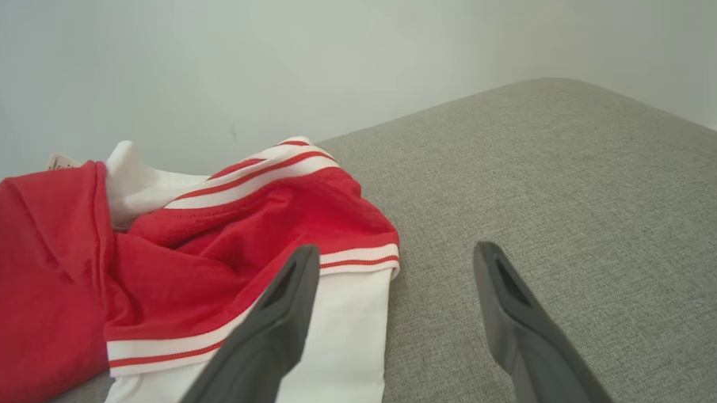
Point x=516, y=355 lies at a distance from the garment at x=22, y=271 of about 25.3 centimeters.
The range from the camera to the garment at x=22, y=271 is 21.9 centimeters.
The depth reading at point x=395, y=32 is 53.7 centimeters.
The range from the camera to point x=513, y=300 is 8.5 centimeters.
